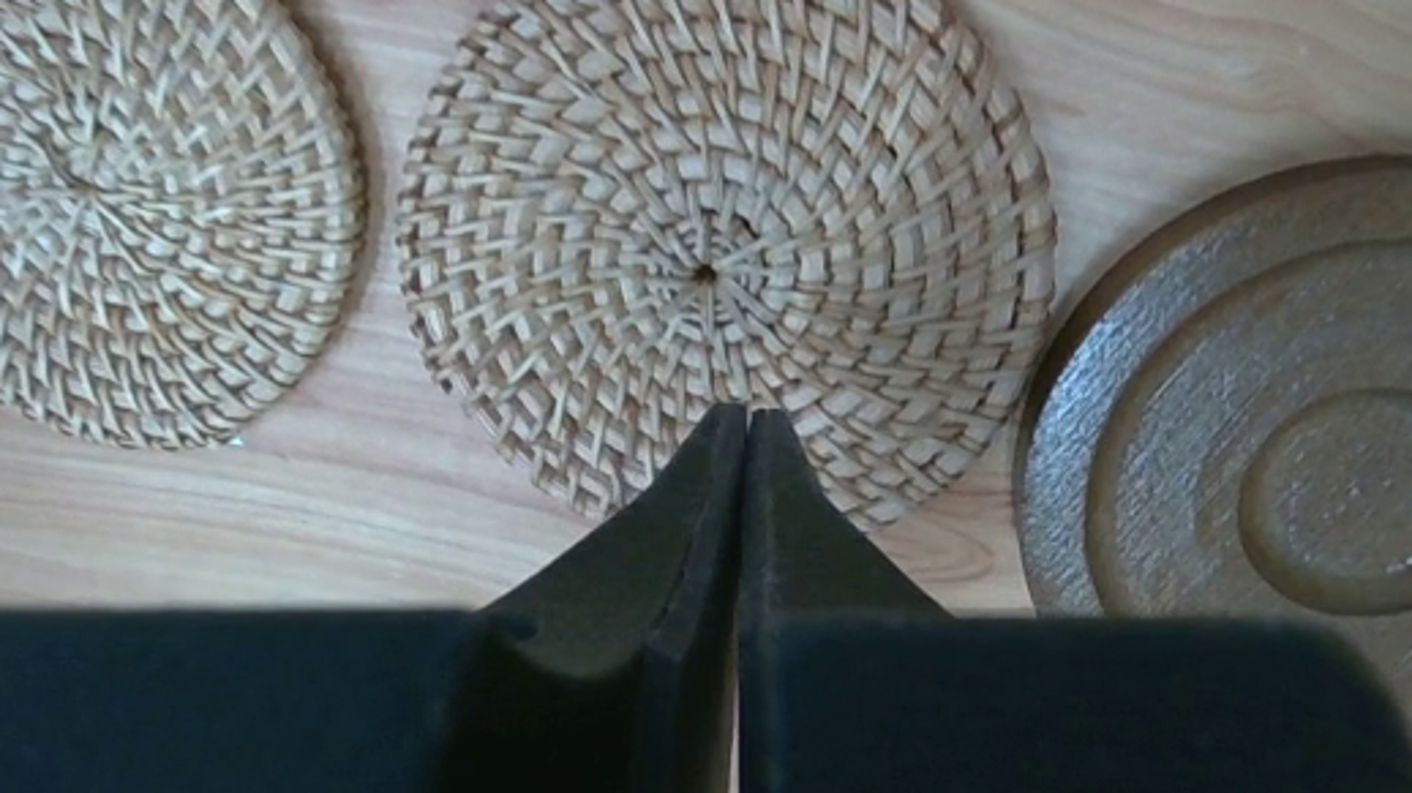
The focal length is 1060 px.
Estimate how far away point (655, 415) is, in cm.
18.0
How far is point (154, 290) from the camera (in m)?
0.184
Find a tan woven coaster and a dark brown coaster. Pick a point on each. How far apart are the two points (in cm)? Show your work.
Tan woven coaster: at (720, 167), depth ≈ 16.7 cm
Dark brown coaster: at (1361, 399), depth ≈ 16.6 cm
Offset in the image plane ≈ 10.7 cm
Depth offset = 16.7 - 16.6 = 0.1 cm
Distance = √(offset in the image plane² + depth offset²) = √(10.7² + 0.1²) = 10.7 cm
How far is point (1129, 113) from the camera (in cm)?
16.2
